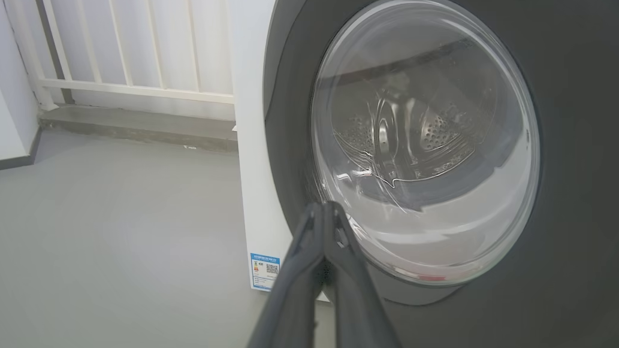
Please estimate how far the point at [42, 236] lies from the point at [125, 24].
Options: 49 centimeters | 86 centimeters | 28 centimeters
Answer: 86 centimeters
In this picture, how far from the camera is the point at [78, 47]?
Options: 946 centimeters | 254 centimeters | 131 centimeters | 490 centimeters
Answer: 131 centimeters
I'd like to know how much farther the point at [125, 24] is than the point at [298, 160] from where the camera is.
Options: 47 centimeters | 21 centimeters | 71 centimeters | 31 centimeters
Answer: 71 centimeters
